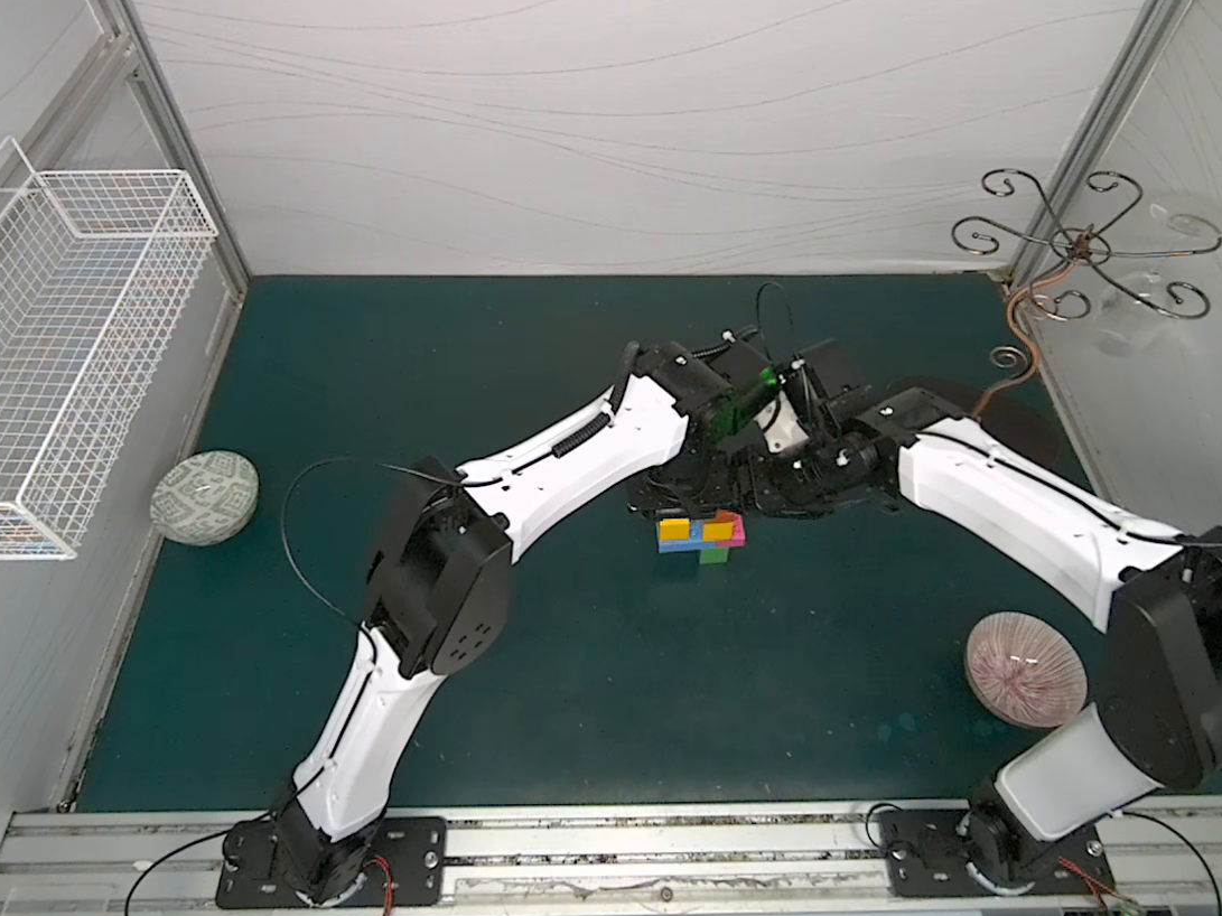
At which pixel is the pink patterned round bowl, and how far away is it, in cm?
(1027, 672), 84.7 cm
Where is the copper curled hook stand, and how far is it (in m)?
(1069, 251), 0.825 m
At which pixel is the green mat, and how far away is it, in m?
(905, 654), 0.842 m
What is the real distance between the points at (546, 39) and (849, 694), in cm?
80.6
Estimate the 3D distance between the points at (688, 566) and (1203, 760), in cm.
54.2
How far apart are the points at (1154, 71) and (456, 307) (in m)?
0.942
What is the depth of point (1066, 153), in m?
1.106
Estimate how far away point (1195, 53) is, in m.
0.923
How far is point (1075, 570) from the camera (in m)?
0.491
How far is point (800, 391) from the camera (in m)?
0.709
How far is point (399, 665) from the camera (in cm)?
55.7
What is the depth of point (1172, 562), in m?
0.478
